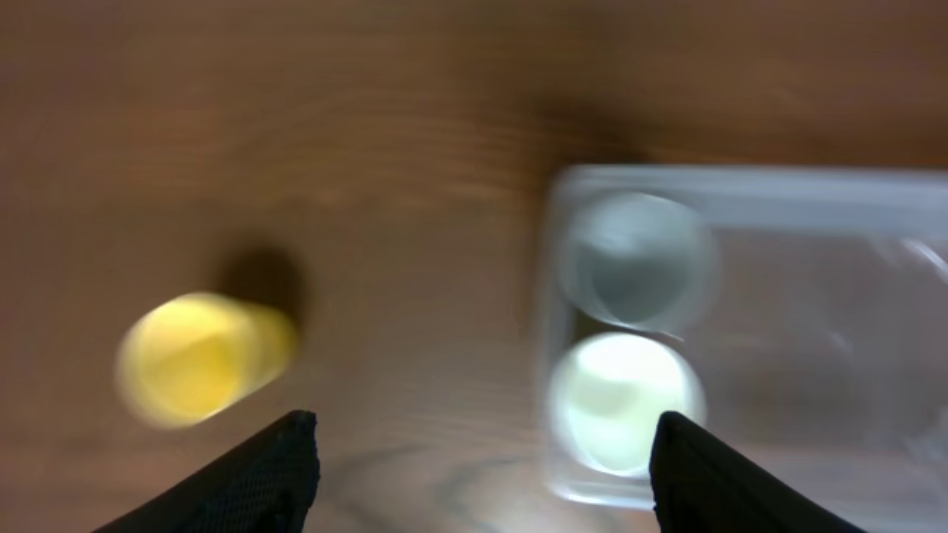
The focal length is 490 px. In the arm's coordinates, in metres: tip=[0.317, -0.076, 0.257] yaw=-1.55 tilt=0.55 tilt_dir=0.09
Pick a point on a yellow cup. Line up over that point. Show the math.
Yellow cup: pixel (205, 348)
Where the gripper would land: (497, 349)
Error right in the image ~ -0.190 m
Error up in the image ~ 0.002 m
Image right, in the arm's axes = (cos(yaw), sin(yaw)) = (cos(-1.55), sin(-1.55)) = (0.021, -1.000)
Image up, in the arm's axes = (-sin(yaw), cos(yaw)) = (1.000, 0.021)
Move = error right * image right + error up * image up = -0.190 * (0.021, -1.000) + 0.002 * (1.000, 0.021) = (-0.002, 0.190) m
New position = tip + move = (0.317, -0.076) + (-0.002, 0.190) = (0.315, 0.114) m
Distance to move = sqrt((-0.002)**2 + 0.190**2) = 0.190 m
Lined up already (within 0.02 m)? 0.190 >= 0.02, so no
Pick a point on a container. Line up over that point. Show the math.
Container: pixel (810, 347)
Where the gripper would land: (497, 349)
Error right in the image ~ 0.228 m
Error up in the image ~ 0.002 m
Image right, in the arm's axes = (cos(yaw), sin(yaw)) = (cos(-1.55), sin(-1.55)) = (0.021, -1.000)
Image up, in the arm's axes = (-sin(yaw), cos(yaw)) = (1.000, 0.021)
Move = error right * image right + error up * image up = 0.228 * (0.021, -1.000) + 0.002 * (1.000, 0.021) = (0.007, -0.228) m
New position = tip + move = (0.317, -0.076) + (0.007, -0.228) = (0.324, -0.304) m
Distance to move = sqrt(0.007**2 + (-0.228)**2) = 0.228 m
Lined up already (within 0.02 m)? 0.228 >= 0.02, so no
